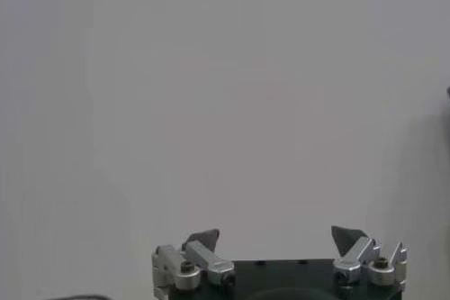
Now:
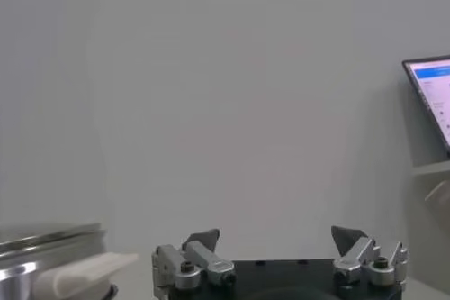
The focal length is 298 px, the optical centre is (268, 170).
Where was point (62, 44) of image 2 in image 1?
[85, 82]
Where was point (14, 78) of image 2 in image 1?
[42, 118]
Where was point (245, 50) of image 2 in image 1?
[268, 81]
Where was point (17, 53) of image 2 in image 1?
[45, 93]
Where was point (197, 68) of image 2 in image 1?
[217, 102]
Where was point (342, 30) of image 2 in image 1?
[377, 54]
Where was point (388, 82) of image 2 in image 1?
[430, 111]
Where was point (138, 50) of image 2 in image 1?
[158, 85]
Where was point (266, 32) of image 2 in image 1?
[292, 61]
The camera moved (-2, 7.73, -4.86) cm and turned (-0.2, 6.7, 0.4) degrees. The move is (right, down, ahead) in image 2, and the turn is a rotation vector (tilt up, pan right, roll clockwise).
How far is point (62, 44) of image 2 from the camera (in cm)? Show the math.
Same point in image 1: (85, 82)
Lens distortion: small
With the camera's turn undone = (85, 82) rotated by (0.2, -6.7, -0.4) degrees = (32, 75)
Shift in y = 75 - 44 = 31 px
Pixels from centre = 75 - 170 = -95 px
Depth = (focal length × move down - pixels from centre × move ahead) / shift = (298 × 7.73 - (-95) × (-4.86)) / 31 = (2303.54 - 461.7) / 31 = 1841.84 / 31 = 59.4 cm
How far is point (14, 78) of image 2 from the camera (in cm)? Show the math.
Same point in image 1: (42, 118)
Lens distortion: small
With the camera's turn undone = (42, 118) rotated by (0.2, -6.7, -0.4) degrees = (-19, 113)
Shift in y = 113 - 78 = 35 px
Pixels from centre = 113 - 170 = -57 px
Depth = (focal length × move down - pixels from centre × move ahead) / shift = (298 × 7.73 - (-57) × (-4.86)) / 35 = (2303.54 - 277.02) / 35 = 2026.52 / 35 = 57.9 cm
